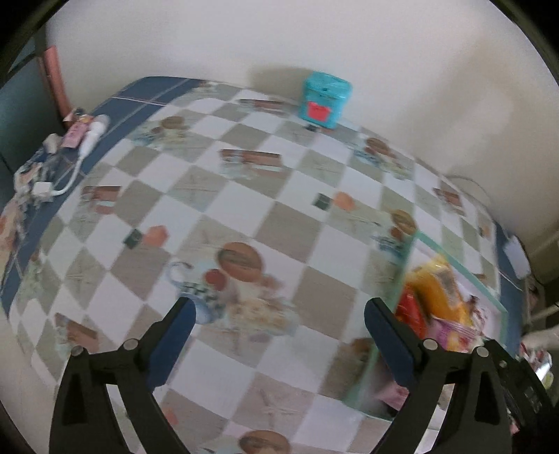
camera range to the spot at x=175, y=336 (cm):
8.3
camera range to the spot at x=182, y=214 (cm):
24.0
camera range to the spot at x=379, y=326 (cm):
9.0
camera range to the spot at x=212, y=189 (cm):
26.1
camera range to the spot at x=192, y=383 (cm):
16.0
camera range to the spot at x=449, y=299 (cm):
16.3
